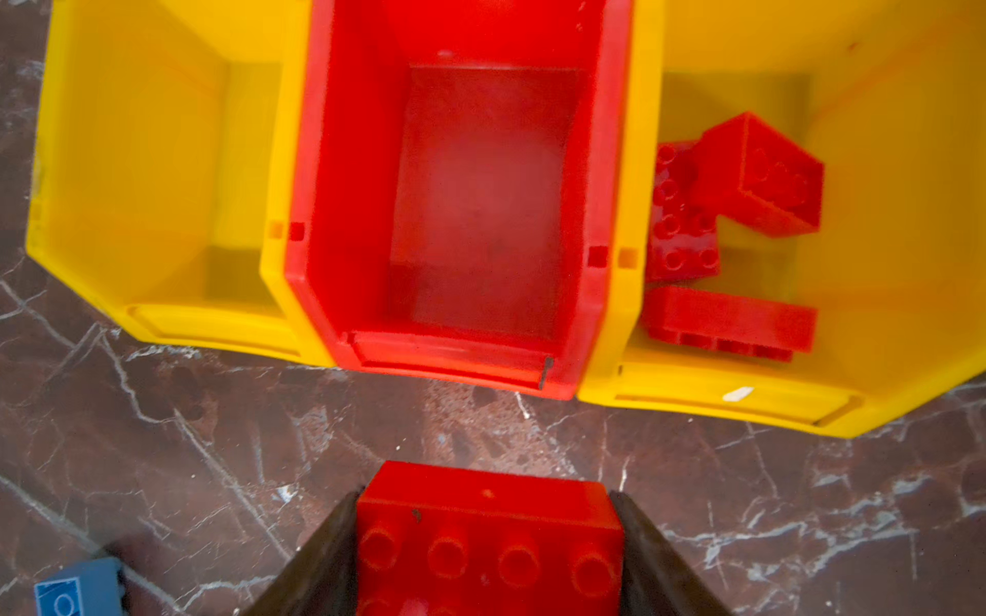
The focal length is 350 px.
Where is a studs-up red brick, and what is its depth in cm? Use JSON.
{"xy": [761, 180], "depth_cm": 14.6}
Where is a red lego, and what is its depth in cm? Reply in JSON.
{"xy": [474, 544], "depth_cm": 7.1}
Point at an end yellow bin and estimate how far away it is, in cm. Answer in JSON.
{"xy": [864, 75], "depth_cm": 15.3}
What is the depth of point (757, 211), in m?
0.152
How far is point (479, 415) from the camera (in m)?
0.203
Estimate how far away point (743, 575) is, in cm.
18.4
